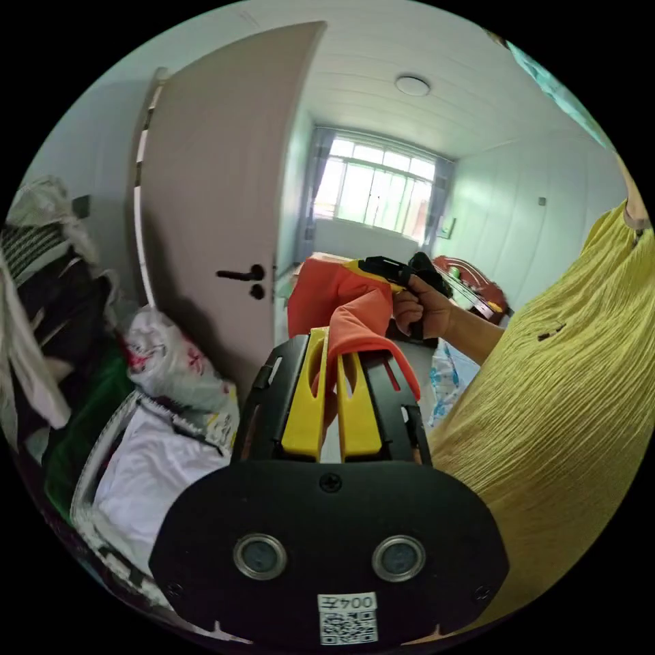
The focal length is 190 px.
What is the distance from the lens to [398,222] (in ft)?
13.985

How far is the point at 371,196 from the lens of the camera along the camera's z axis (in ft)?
13.063

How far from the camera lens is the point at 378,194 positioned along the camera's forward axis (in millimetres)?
3957

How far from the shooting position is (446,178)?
3393mm

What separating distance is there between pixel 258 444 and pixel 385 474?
0.145 feet

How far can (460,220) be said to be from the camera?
3.333 meters

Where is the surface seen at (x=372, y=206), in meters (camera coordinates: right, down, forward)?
(1.048, -3.072, 4.068)

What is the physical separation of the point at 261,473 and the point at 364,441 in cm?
3.7

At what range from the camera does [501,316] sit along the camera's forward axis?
2.214 metres

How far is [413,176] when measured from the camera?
3.567 meters

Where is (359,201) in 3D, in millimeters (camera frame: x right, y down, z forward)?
(728, -3173, 4038)

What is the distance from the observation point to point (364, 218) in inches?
160.14

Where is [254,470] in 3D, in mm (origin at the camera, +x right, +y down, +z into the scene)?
(-23, 42, 47)

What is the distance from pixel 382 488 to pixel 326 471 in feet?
0.057

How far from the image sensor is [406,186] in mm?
3767
